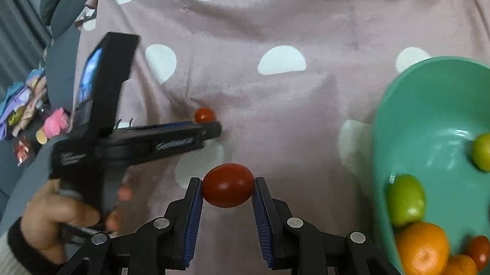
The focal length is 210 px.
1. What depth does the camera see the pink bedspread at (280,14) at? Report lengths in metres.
0.26 meters
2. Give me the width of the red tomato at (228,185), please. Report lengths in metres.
0.03 meters
